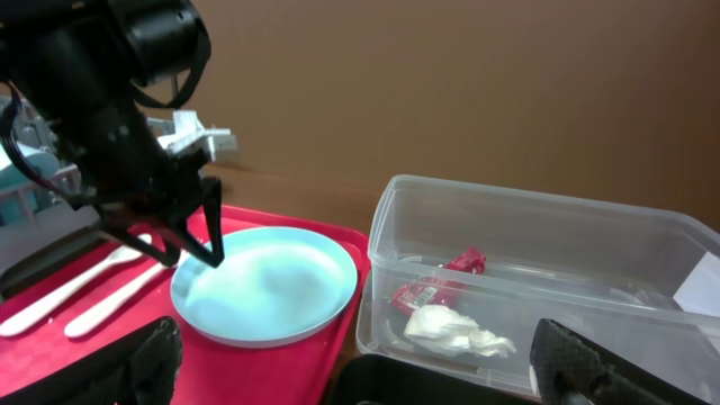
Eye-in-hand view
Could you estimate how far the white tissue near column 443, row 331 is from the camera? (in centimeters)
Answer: 29.5 cm, roughly.
